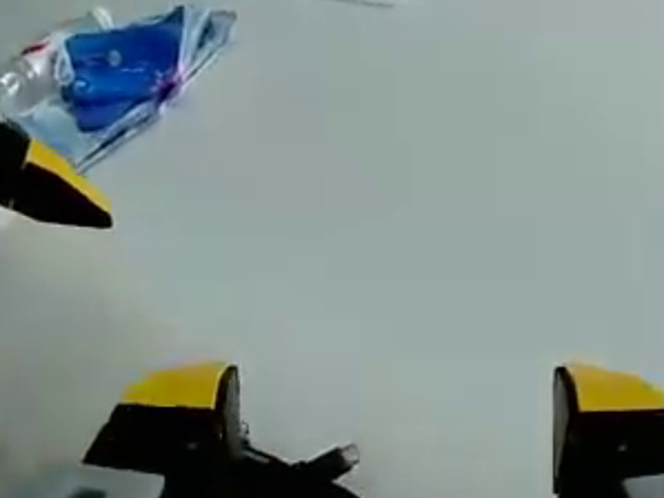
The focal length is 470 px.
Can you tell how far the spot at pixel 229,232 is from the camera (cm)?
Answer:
It's 27.1 cm away.
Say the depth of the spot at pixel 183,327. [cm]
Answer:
About 24.0 cm.
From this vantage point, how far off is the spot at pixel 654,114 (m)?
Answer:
Somewhere near 0.277 m.
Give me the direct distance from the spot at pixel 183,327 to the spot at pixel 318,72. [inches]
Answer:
Just about 8.7 in.
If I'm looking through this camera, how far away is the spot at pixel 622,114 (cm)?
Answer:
Estimated at 28.1 cm.
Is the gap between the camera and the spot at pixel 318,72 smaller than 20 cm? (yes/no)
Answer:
no
